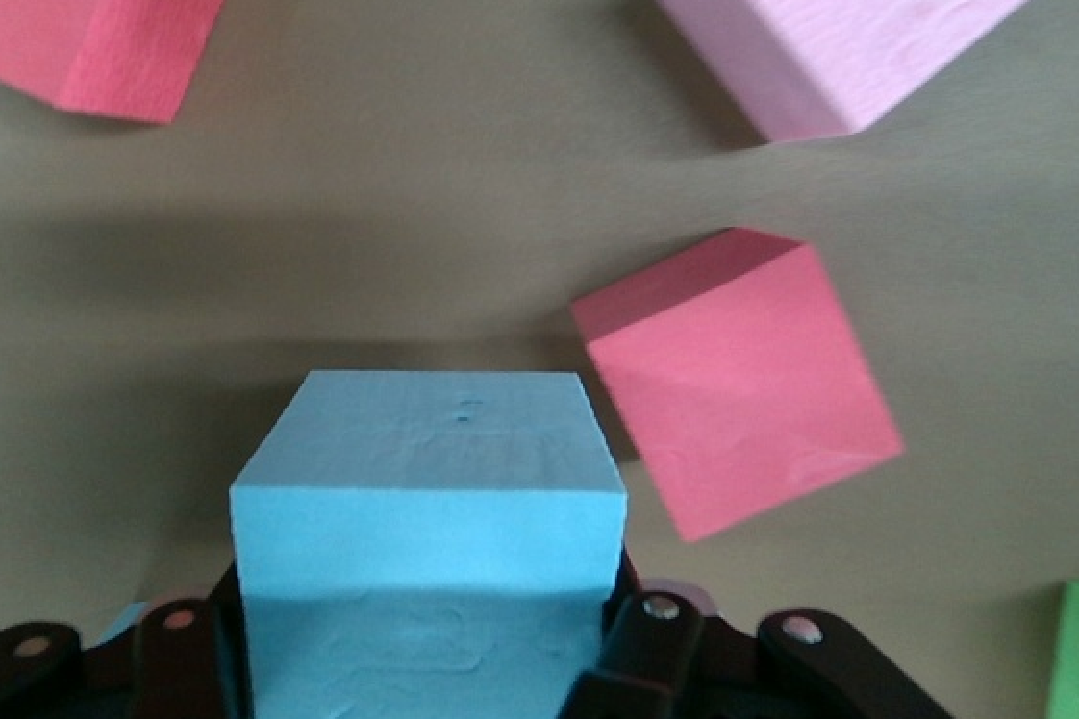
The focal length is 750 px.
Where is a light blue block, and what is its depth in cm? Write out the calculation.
Position in the image: (429, 518)
Endpoints: (237, 547), (620, 547)
Span in the image = 620 - 237 = 383 px
Real span: about 6.0 cm
Distance from the camera = focal length * real span / span in the image = 750 * 6.0 / 383 = 11.7 cm
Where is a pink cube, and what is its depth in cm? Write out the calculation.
Position in the image: (724, 348)
Endpoints: (627, 427), (849, 326)
Span in the image = sqrt((849 - 627)^2 + (427 - 326)^2) = 244 px
Real span: about 6.0 cm
Distance from the camera = focal length * real span / span in the image = 750 * 6.0 / 244 = 18.4 cm
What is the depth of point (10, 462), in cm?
26.0
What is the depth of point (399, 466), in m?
0.123
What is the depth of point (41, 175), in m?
0.246
